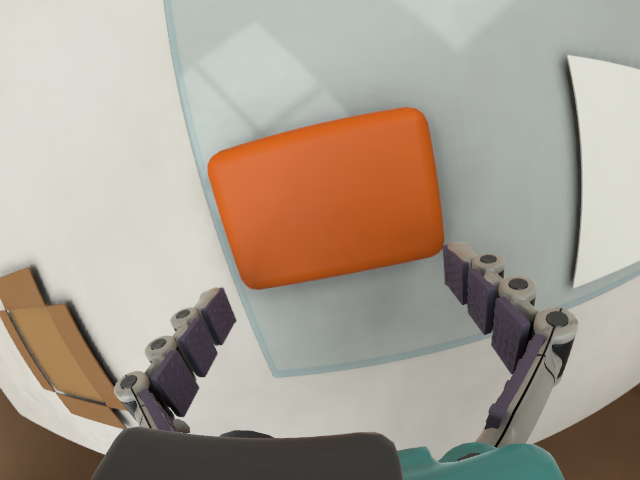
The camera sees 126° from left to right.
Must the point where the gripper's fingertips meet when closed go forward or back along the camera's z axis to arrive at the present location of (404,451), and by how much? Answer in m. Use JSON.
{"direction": "back", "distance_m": 0.108}

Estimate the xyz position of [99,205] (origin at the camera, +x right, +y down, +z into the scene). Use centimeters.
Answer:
(-18.4, -2.9, 19.4)

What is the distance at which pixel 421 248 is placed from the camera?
159mm

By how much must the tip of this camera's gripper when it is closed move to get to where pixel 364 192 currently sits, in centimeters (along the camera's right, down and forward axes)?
(1.7, -4.9, 0.4)

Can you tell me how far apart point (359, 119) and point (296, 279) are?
0.319 feet

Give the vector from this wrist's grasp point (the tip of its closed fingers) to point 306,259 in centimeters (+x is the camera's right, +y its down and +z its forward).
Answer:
(-1.5, -1.3, 1.8)

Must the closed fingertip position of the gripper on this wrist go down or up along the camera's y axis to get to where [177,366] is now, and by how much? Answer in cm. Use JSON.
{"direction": "down", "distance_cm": 2.5}

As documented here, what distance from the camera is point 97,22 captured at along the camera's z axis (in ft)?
0.467

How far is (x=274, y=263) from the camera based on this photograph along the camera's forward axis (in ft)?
0.550

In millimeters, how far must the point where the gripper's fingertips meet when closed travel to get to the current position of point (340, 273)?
24

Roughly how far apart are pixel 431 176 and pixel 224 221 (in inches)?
4.69

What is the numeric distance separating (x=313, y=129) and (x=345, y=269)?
80mm

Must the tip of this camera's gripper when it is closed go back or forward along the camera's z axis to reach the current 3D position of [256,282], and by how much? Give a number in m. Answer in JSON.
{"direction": "forward", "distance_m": 0.025}

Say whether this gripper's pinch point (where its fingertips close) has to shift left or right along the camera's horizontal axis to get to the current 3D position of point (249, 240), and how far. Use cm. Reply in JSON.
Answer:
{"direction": "left", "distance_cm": 4.7}

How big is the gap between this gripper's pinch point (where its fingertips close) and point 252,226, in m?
0.057

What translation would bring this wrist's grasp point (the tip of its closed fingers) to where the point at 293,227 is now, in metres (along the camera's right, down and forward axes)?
(-0.022, -0.031, 0.012)

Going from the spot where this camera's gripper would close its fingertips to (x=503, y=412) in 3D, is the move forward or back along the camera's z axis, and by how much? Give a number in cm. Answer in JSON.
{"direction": "back", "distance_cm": 10.1}

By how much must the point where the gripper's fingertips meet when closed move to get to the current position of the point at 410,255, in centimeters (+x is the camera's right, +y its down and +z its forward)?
(4.5, -1.5, 1.4)

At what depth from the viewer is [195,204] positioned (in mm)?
190

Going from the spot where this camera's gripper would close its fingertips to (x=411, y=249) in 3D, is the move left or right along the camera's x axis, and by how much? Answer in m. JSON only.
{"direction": "right", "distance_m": 0.045}
